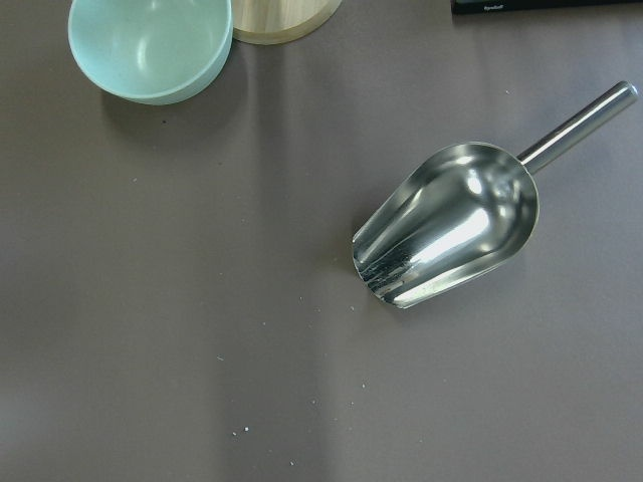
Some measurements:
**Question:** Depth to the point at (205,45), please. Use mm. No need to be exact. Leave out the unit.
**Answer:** 410

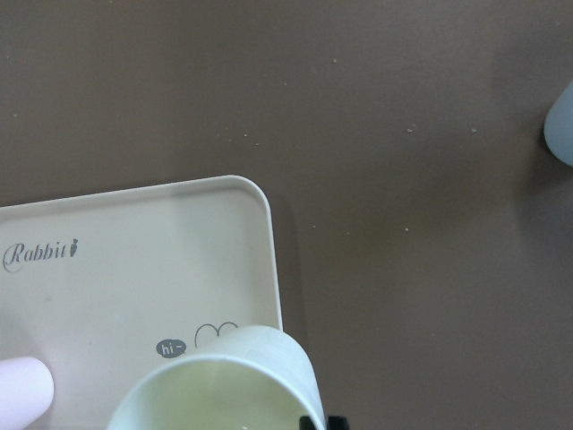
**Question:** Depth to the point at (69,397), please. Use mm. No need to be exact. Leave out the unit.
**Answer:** 379

